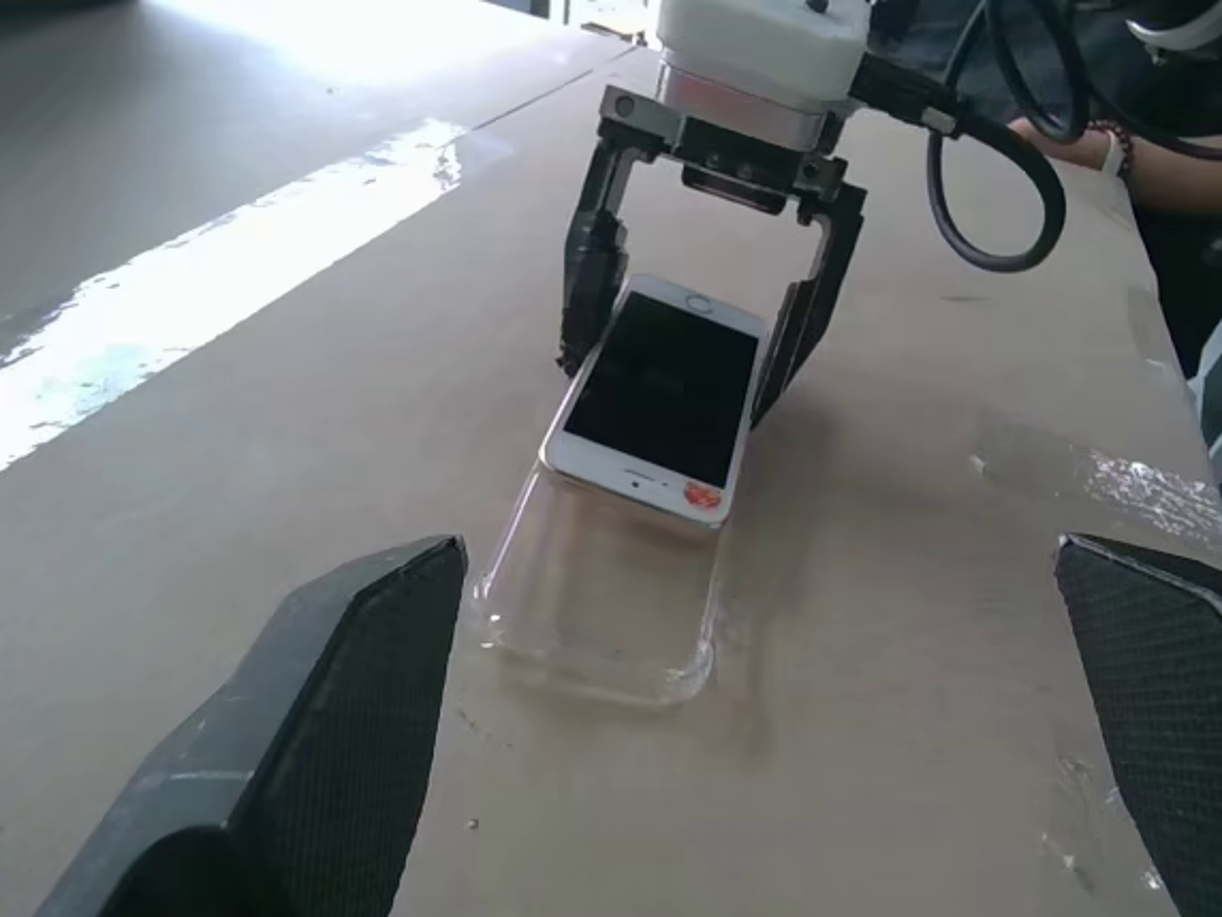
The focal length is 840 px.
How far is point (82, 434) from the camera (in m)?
0.23
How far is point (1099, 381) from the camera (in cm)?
37.3
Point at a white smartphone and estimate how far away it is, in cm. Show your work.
Position in the image: (659, 398)
Edge pixels: (581, 365), (749, 428)
Size in pixels = √((749 - 581)² + (428 - 365)²) = 179 px
True size ≈ 5.7 cm
Distance from the camera = focal length · true size / size in pixels = 840 · 5.7 / 179 = 26.7 cm
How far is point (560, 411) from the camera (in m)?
0.25
